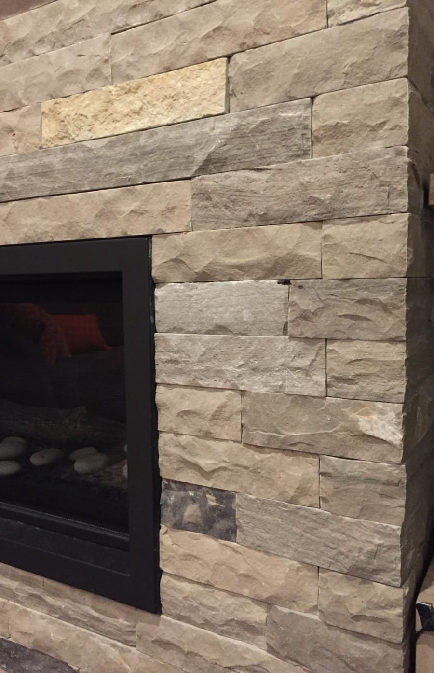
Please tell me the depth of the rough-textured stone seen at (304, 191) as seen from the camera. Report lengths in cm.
roughly 122.9 cm
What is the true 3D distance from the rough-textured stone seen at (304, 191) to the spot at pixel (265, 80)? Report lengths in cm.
roughly 19.5 cm
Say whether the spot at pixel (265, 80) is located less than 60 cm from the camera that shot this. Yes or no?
no
